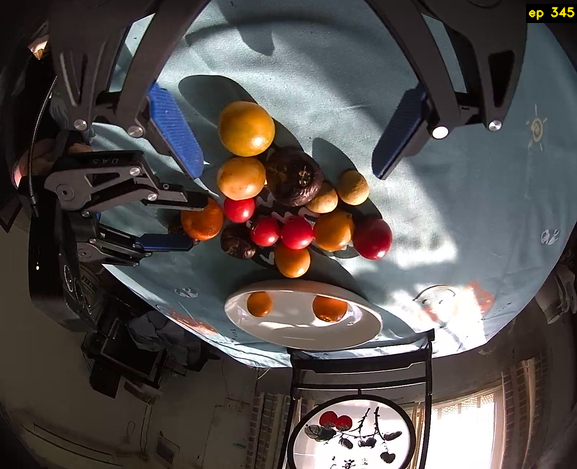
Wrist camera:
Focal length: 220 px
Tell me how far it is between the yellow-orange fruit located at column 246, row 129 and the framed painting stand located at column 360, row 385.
0.556 m
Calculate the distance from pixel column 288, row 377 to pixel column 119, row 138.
1.254 m
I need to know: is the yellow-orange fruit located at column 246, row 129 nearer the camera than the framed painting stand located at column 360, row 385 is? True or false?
true
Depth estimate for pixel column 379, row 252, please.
0.189 m
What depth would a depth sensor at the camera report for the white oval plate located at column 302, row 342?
0.427 m
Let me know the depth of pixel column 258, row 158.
0.174 m
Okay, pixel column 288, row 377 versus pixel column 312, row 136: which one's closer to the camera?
pixel column 312, row 136
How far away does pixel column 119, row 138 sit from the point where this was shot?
0.162 m
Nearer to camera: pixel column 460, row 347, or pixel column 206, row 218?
pixel column 206, row 218
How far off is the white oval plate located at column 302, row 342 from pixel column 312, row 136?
0.400 m
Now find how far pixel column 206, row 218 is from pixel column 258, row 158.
0.075 m
